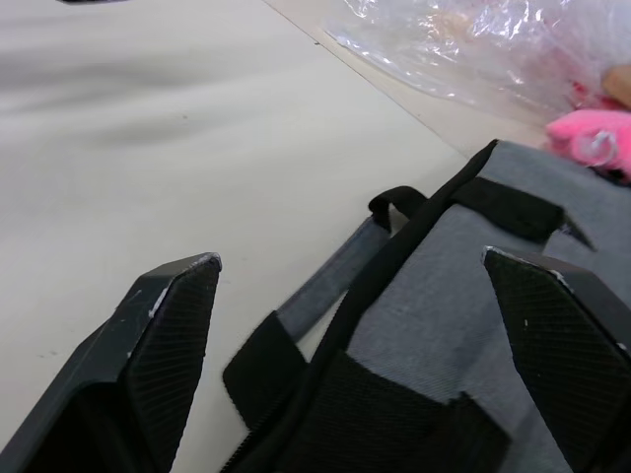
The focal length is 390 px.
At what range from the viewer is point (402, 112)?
13.99 inches

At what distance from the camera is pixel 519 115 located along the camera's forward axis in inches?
14.10

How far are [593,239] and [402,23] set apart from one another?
1.039ft

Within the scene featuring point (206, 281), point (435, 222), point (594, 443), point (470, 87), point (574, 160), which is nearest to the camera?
point (594, 443)

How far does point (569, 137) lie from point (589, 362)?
0.298 metres

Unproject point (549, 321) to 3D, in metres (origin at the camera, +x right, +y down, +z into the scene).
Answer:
(0.045, 0.017, 0.075)

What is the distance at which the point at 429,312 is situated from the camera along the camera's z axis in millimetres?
149

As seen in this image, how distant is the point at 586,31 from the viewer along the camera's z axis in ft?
1.167

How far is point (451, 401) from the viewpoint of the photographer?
123 millimetres

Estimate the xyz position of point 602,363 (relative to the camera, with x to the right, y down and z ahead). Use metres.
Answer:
(0.046, 0.021, 0.062)

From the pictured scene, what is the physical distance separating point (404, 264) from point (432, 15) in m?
0.353

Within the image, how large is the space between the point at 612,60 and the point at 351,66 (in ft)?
0.774

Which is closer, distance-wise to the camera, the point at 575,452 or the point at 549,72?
the point at 575,452

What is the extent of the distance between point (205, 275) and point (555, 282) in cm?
7.4

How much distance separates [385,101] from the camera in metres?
0.366

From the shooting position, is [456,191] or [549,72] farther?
[549,72]

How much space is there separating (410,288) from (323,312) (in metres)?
0.059

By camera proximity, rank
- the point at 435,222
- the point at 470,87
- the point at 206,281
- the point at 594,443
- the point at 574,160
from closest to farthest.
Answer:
the point at 594,443, the point at 206,281, the point at 435,222, the point at 574,160, the point at 470,87

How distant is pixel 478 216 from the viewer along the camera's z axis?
0.200 m

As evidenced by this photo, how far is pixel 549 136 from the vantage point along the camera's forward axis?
319 millimetres

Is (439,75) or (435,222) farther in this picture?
(439,75)

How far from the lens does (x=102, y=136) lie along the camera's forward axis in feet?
0.885

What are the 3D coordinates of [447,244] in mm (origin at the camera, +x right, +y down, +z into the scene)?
(61, 6, 181)
